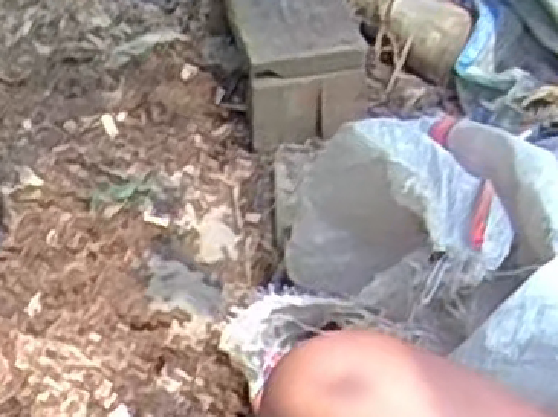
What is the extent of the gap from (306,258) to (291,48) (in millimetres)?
272

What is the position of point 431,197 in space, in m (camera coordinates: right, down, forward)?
(0.114, -0.008, 0.761)

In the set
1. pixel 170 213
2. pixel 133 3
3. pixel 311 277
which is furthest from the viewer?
pixel 133 3

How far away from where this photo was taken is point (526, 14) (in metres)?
1.115

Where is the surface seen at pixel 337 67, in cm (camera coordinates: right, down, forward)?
(6.2, -15.1, 107.7)

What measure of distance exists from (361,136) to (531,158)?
133mm

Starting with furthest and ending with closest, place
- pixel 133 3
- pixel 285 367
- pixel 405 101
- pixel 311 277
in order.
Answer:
pixel 133 3 > pixel 405 101 > pixel 311 277 > pixel 285 367

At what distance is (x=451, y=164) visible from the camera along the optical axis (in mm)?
810

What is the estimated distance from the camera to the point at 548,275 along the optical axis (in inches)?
28.43

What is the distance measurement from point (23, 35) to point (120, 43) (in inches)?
5.27

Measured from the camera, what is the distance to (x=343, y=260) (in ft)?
2.870

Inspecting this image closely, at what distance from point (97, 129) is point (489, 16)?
1.517 feet

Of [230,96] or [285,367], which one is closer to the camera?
[285,367]

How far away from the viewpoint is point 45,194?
3.391 feet

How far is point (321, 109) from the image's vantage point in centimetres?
109.8

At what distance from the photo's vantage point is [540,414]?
61.8 centimetres

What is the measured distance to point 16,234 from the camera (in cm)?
97.1

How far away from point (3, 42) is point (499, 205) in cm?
74.8

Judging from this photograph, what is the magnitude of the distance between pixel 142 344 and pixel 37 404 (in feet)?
0.760

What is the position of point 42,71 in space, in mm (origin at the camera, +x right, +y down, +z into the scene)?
(-291, -169, 1216)

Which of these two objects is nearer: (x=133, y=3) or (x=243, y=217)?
(x=243, y=217)

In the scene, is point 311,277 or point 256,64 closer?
point 311,277

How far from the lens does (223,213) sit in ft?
3.452
